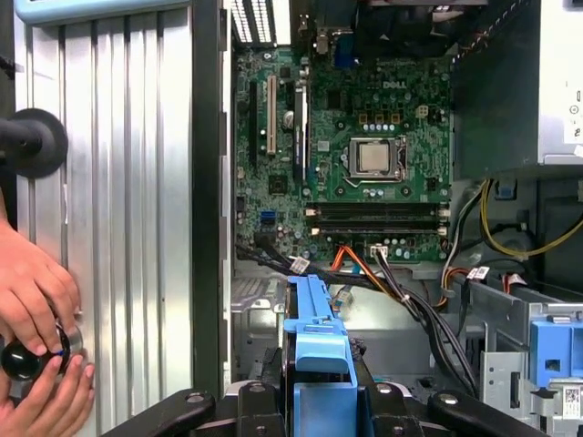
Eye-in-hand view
distance camera to the bracket at column 314, row 338: 13 centimeters
point column 392, row 85 distance to camera: 41 centimeters
camera-to-point column 91, row 211 distance: 44 centimeters
point column 568, row 298-to-point column 140, row 114 depth gap: 12 centimeters
sensor-to-point column 167, row 208 distance: 44 centimeters
